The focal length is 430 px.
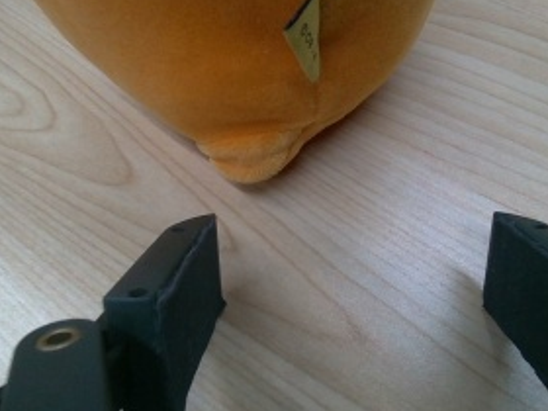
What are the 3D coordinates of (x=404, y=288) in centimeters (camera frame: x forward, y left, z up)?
(10.5, -3.3, -2.1)

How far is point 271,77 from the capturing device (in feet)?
0.291

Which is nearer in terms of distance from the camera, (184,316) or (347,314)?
(184,316)

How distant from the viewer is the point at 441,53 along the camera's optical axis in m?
0.148

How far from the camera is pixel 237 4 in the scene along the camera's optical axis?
0.248 feet

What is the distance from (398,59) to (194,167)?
0.215ft

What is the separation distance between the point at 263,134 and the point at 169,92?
2.3 cm

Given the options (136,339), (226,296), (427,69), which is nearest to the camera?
(136,339)

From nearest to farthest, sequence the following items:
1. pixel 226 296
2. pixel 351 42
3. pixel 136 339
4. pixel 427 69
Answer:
1. pixel 136 339
2. pixel 351 42
3. pixel 226 296
4. pixel 427 69

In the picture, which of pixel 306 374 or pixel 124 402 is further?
pixel 306 374

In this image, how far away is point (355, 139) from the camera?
5.14 inches

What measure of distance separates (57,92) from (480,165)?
14.0cm

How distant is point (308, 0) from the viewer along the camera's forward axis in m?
0.072

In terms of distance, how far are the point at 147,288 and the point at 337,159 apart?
78 mm

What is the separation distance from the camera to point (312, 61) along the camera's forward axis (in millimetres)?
85

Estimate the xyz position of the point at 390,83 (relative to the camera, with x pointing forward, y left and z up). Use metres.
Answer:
(0.142, -0.040, 0.042)

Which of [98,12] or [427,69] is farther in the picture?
[427,69]

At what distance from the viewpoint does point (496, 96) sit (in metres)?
0.135

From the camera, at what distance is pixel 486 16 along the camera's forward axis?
0.157 metres

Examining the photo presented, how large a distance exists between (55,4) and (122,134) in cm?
5.6

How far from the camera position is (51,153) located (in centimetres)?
13.8

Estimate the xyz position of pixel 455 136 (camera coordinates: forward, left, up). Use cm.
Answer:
(12.8, -5.7, 2.2)

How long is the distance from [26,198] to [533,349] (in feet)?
0.439
